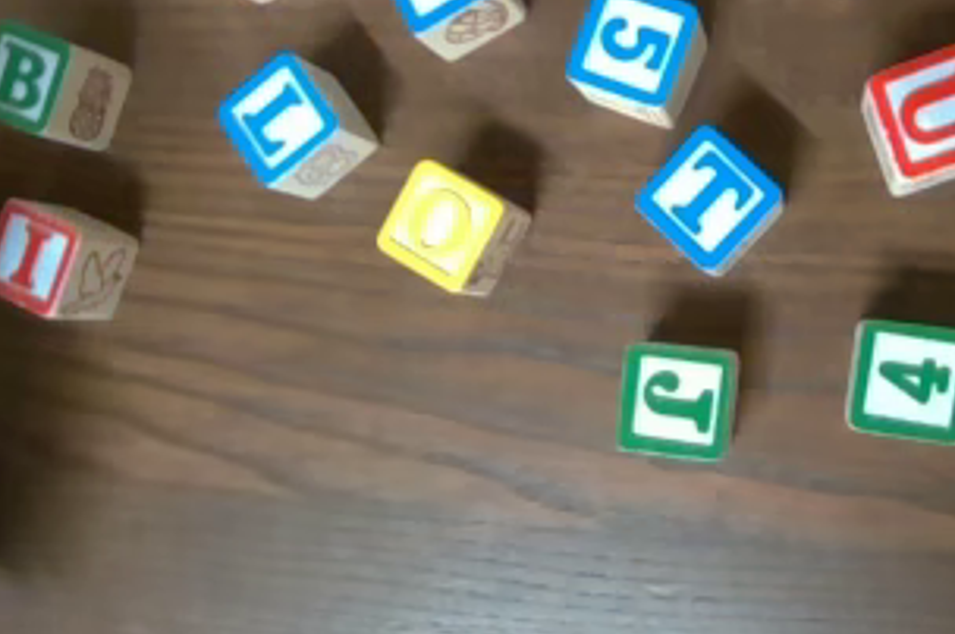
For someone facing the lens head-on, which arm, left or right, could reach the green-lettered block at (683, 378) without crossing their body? left
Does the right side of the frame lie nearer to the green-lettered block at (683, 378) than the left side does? yes
